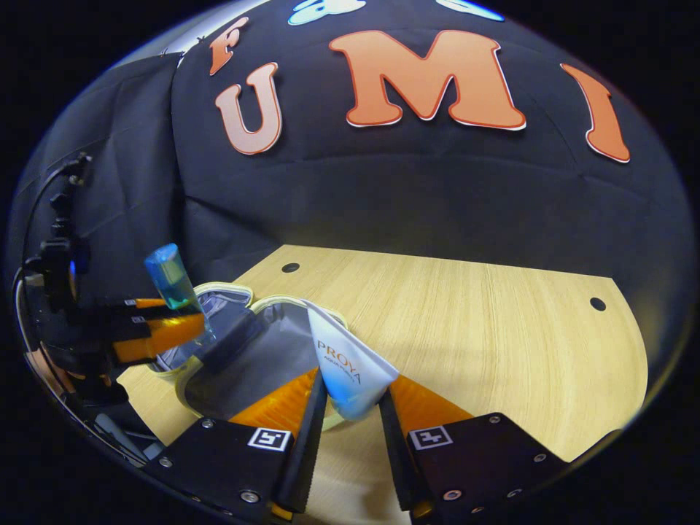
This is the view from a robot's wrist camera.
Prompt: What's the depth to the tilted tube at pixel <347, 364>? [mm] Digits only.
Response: 104

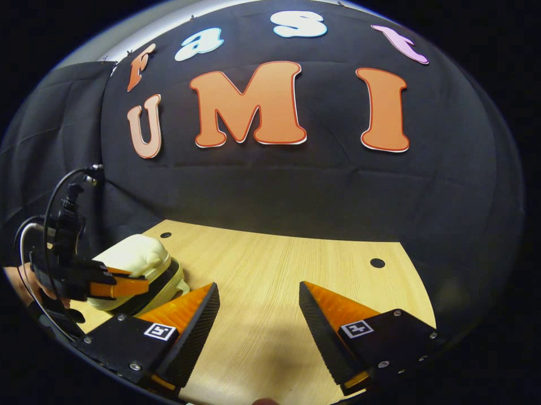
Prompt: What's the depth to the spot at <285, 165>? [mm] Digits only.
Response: 518

